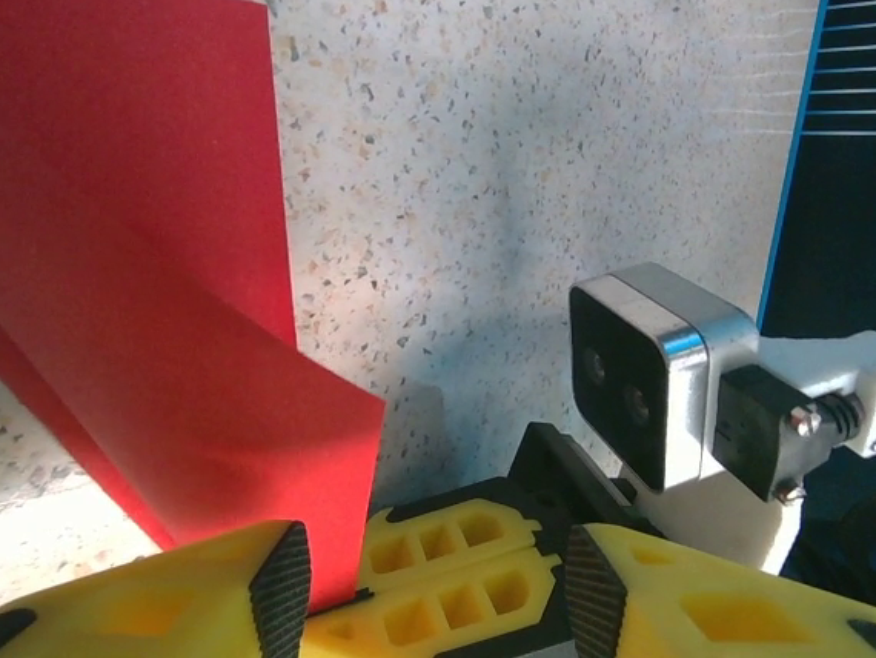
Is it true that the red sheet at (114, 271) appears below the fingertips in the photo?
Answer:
no
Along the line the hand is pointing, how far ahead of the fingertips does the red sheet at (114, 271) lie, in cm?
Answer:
about 2.6 cm
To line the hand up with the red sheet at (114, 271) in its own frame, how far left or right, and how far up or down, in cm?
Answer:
left by 5.5 cm, then up by 3.6 cm
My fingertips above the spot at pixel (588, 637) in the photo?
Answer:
yes
